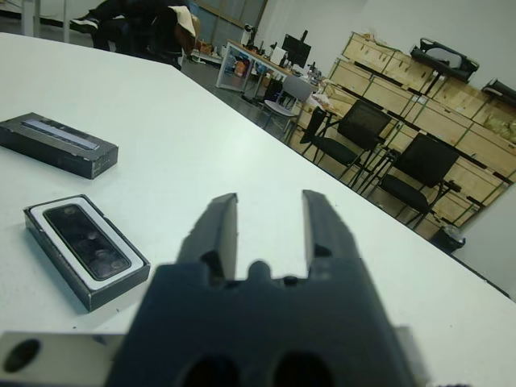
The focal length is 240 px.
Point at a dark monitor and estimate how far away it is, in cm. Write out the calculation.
Location: (298, 50)
Opposite edges: (282, 45), (307, 57)
Apparent span = √((307 - 282)² + (57 - 45)²) = 28 px
Real span ≈ 40.7 cm
Depth = focal length × real span / apparent span = 240 × 40.7 / 28 = 348.9 cm
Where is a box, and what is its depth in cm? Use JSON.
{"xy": [49, 141], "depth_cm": 26.7}
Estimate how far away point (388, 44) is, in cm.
251.8
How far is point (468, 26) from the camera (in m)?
2.25
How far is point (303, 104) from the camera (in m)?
2.64
